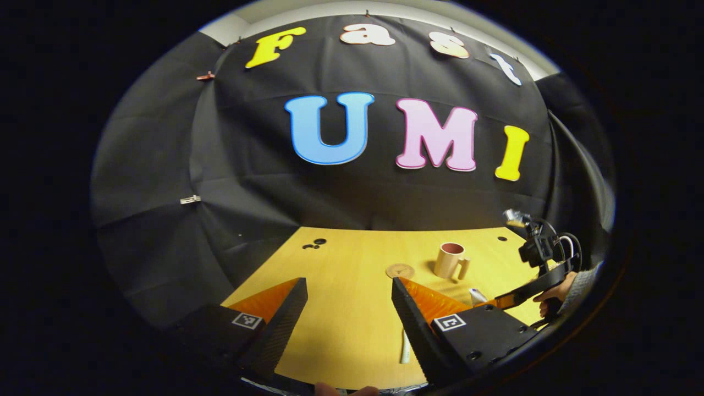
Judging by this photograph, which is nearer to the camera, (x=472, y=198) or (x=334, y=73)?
(x=334, y=73)

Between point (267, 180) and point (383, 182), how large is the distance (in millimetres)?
479

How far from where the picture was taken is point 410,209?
2.361ft

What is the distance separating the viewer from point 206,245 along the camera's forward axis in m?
0.51

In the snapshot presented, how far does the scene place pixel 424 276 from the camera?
44.5 cm

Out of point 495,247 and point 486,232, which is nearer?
point 495,247

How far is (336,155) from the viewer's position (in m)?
0.63

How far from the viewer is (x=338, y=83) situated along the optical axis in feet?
1.69

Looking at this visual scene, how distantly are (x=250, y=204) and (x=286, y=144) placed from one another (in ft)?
1.10

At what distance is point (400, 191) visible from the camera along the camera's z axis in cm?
68.8

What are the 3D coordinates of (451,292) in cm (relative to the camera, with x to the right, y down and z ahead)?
(26.6, 27.3, 35.7)

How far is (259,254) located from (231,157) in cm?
52.3

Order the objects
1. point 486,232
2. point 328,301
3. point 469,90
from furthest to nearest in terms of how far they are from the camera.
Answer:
1. point 486,232
2. point 469,90
3. point 328,301

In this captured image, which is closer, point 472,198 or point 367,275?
point 367,275

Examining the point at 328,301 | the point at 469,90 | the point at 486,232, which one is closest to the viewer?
the point at 328,301

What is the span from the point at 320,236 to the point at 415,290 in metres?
0.63

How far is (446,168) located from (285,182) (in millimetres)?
666

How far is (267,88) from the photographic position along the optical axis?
51.0 centimetres

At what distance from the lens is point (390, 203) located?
0.71 metres

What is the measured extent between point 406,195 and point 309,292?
539mm

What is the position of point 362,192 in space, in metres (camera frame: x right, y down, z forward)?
(0.042, -0.044, 0.701)

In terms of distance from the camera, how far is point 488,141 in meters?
0.55

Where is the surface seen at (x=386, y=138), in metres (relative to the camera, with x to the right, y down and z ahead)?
(0.128, -0.268, 0.602)
